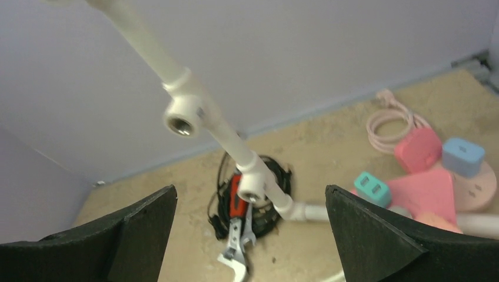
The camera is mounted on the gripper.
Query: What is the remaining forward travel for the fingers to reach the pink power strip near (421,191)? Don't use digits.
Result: Twelve centimetres
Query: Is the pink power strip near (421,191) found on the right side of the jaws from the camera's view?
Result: Yes
